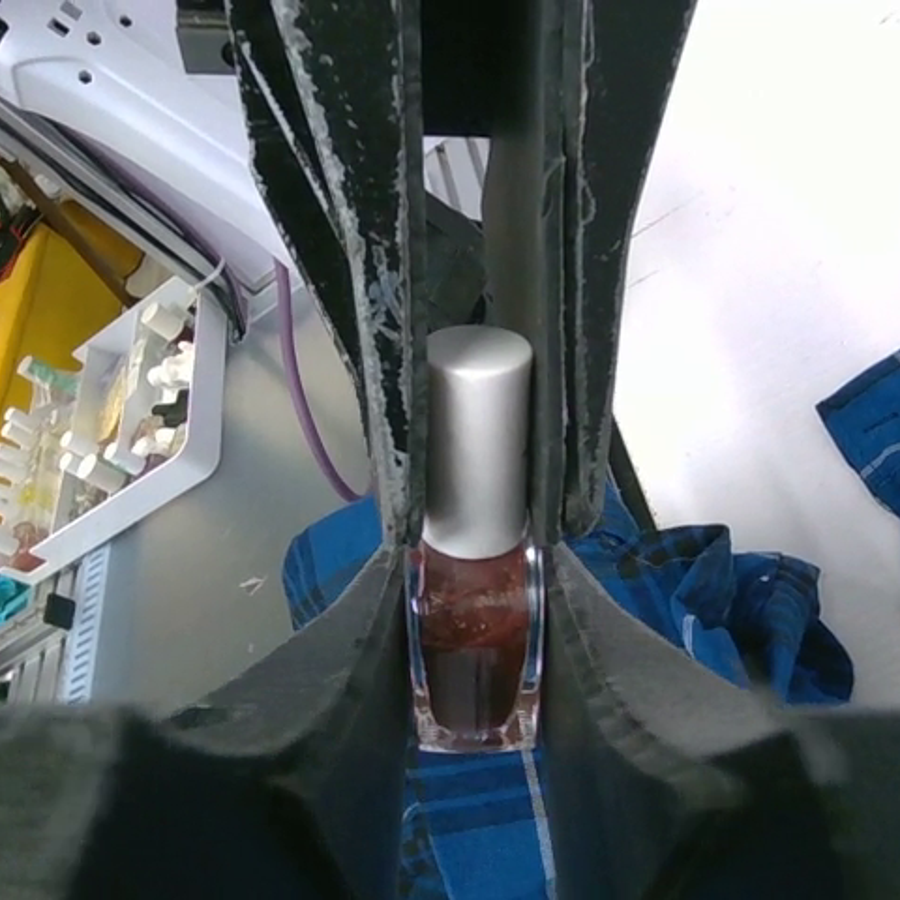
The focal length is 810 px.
Give the bottle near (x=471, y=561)'s location relative to the fingertip point as (x, y, z) in millimetres; axes follow the camera with x right, y down, z forward. -> (-1, -3, -33)
